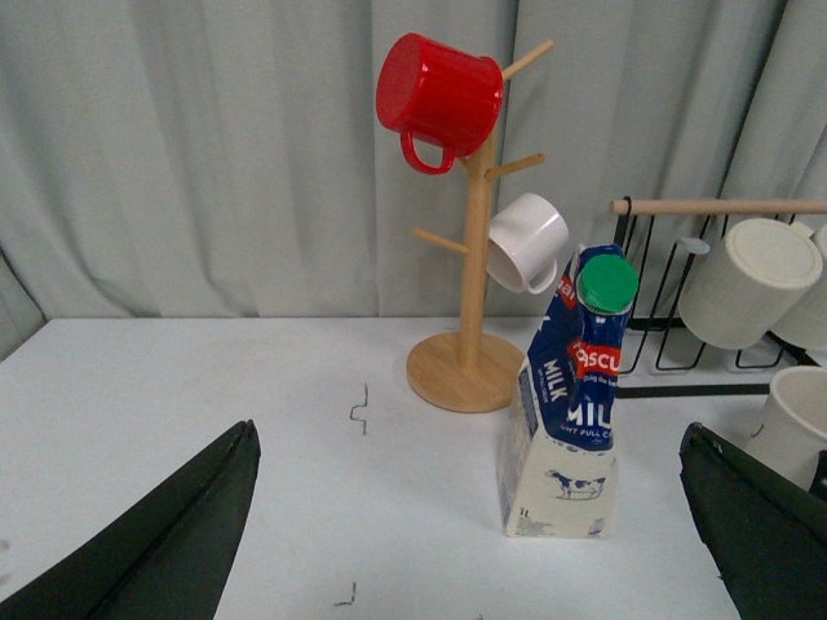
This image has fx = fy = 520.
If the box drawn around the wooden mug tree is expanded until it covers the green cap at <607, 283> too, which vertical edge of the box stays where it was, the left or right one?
Left.
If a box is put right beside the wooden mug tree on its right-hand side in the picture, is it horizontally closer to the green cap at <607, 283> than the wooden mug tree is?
Yes.
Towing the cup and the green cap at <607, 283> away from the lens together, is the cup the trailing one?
No.
